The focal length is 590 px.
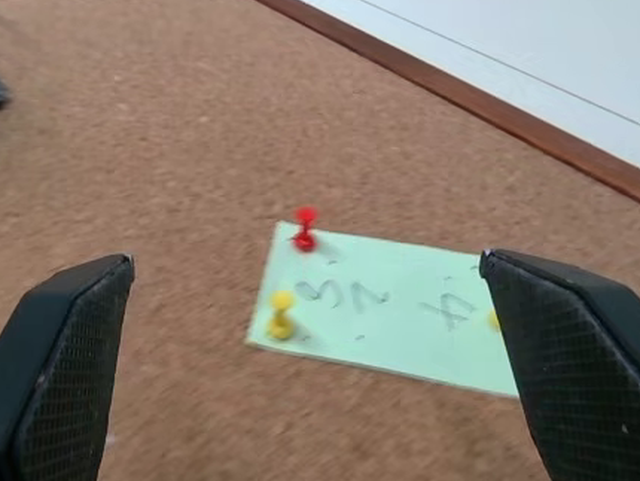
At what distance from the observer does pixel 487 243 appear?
201mm

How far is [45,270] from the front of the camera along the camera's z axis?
0.554 ft

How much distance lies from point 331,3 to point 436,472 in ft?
0.995

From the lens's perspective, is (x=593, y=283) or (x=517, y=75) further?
(x=517, y=75)

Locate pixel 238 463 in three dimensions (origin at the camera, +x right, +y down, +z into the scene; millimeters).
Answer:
(-19, 52, 136)

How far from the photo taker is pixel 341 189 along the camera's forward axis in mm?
213

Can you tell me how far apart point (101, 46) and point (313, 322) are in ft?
0.614

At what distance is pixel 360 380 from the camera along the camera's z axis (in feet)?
0.515

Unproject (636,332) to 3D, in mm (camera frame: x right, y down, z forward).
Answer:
(38, 11, 75)

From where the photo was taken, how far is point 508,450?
148 millimetres

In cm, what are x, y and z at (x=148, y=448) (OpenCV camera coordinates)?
(-4.1, 4.9, 13.6)

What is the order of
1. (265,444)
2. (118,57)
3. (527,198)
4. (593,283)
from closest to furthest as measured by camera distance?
1. (593,283)
2. (265,444)
3. (527,198)
4. (118,57)

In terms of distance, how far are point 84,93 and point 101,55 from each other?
35 mm

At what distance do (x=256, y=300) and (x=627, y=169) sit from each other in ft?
0.515

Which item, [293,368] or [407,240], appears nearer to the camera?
[293,368]

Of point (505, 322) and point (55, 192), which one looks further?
point (55, 192)

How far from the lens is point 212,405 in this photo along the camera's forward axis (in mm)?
146

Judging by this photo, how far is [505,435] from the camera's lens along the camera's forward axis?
0.497 feet

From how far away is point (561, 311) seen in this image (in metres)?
0.085

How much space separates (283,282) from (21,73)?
0.166 meters

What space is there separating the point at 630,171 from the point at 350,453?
6.43 inches

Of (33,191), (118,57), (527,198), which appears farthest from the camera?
(118,57)

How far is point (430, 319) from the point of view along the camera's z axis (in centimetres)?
17.5
